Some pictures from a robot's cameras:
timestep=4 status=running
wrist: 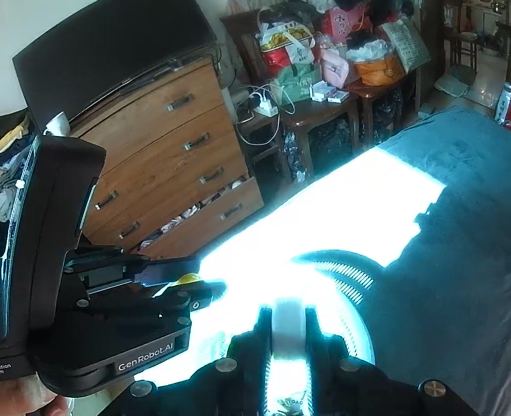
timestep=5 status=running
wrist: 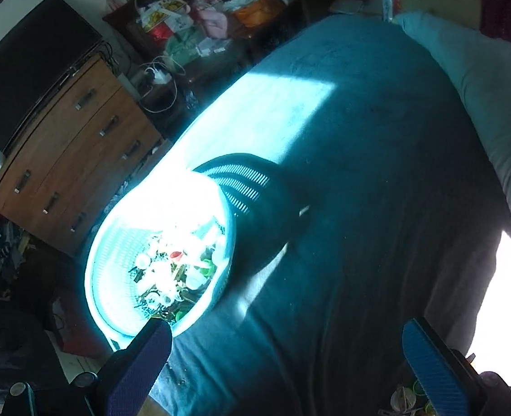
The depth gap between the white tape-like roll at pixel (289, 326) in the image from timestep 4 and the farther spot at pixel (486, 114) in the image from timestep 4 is 1.53m.
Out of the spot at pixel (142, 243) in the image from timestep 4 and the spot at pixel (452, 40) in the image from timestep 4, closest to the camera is the spot at pixel (142, 243) in the image from timestep 4.
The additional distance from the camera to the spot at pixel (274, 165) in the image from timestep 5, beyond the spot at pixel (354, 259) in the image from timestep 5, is 0.17m.
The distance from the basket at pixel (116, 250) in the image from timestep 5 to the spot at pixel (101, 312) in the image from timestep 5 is 0.16m.
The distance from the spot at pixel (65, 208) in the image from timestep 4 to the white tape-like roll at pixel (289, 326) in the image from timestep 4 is 0.10m.
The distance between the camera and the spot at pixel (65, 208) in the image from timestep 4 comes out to 0.09m.
